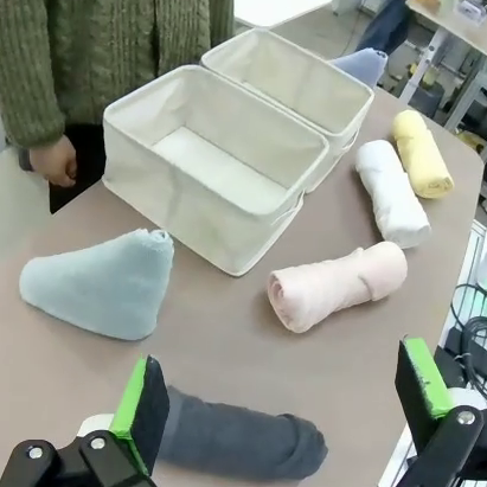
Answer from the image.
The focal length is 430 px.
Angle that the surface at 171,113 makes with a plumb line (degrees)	4
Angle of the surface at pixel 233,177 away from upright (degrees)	89
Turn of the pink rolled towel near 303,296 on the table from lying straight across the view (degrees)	20
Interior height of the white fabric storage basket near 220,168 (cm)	13.2
